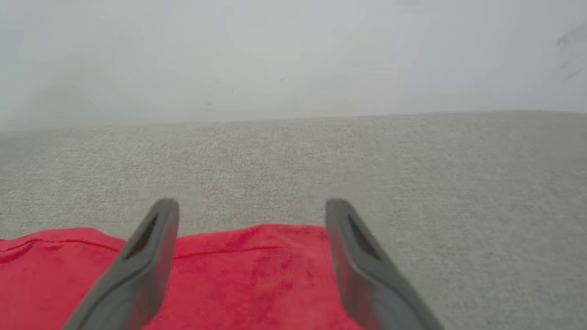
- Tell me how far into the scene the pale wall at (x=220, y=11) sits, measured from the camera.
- It's roughly 46.5 centimeters from the lens.
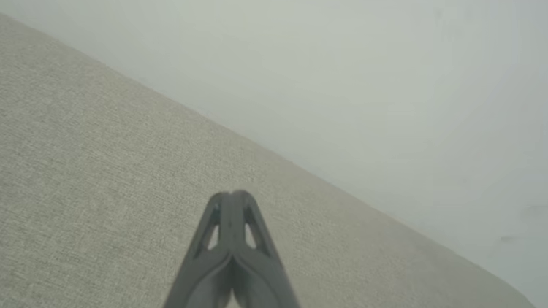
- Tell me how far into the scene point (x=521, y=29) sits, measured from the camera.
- It's roughly 59.5 centimeters from the lens.
